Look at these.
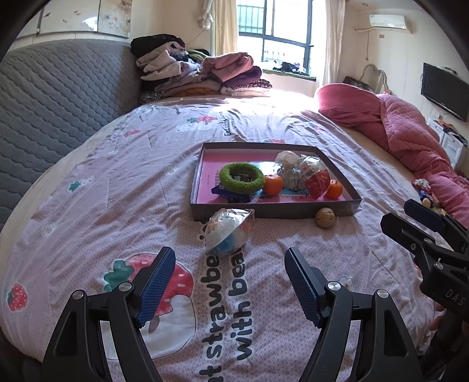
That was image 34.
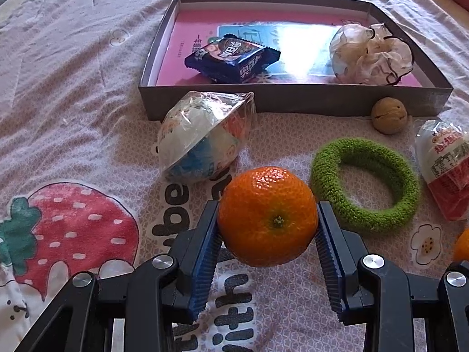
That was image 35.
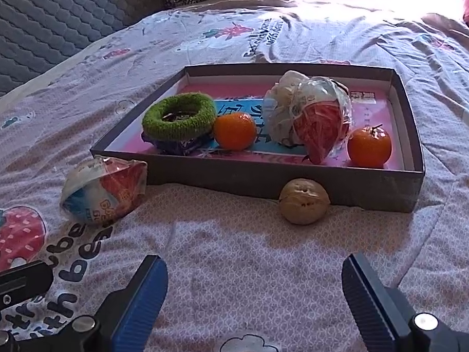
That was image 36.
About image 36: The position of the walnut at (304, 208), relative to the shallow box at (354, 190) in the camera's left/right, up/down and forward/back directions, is 0.040 m to the left, 0.011 m down and 0.013 m back.
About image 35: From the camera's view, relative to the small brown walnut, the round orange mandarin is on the left.
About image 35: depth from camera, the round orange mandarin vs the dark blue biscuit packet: closer
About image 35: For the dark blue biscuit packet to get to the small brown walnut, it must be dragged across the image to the right.
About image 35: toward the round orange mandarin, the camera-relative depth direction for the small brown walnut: closer
